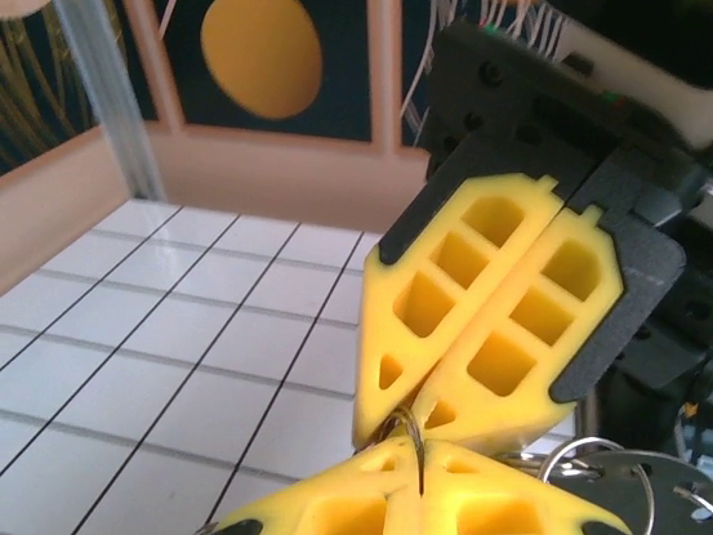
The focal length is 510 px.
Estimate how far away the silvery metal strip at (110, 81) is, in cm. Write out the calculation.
Real size ~ 6.1 cm
Edge pixels: (87, 90), (127, 76)
Apparent size = sqrt((127 - 87)**2 + (90 - 76)**2) = 42 px
Depth = focal length * real size / apparent size = 510 * 6.1 / 42 = 74.1 cm
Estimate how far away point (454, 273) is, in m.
0.111
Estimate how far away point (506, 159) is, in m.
0.112
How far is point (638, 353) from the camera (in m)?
0.146
